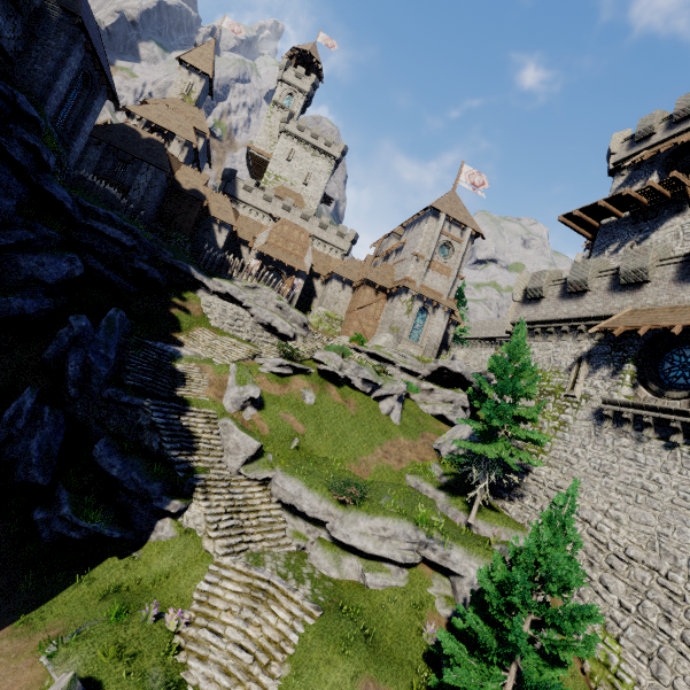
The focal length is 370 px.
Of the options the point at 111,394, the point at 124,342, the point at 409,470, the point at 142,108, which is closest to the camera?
the point at 111,394

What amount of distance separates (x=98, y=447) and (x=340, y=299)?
29402mm

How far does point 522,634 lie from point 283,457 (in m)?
13.2

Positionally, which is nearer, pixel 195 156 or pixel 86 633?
pixel 86 633

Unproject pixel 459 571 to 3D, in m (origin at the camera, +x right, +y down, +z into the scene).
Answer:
(4.38, 8.67, 14.34)

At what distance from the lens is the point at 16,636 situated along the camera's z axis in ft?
34.5

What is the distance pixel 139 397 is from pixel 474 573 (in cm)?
1598

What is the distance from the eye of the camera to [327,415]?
24.3 metres

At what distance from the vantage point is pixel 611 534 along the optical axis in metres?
15.5

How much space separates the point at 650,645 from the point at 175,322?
2905 cm

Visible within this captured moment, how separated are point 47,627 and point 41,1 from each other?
79.8ft

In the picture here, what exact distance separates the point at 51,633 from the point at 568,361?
2444 cm

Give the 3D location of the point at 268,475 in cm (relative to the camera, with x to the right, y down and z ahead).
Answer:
(-376, 631, 1778)

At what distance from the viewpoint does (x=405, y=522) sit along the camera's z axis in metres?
15.4

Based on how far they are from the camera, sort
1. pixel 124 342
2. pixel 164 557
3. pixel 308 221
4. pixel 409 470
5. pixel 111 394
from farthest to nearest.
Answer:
pixel 308 221
pixel 409 470
pixel 124 342
pixel 111 394
pixel 164 557

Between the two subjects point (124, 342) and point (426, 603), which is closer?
point (426, 603)

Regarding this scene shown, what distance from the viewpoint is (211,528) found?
46.9ft

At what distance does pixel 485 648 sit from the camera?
976 centimetres

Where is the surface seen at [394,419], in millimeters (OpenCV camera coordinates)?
(3642, 5571, 27722)

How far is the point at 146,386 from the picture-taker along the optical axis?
18745 mm

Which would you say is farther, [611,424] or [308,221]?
[308,221]

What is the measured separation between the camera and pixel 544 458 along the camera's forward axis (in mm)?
19865

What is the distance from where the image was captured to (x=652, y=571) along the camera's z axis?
14.0 m
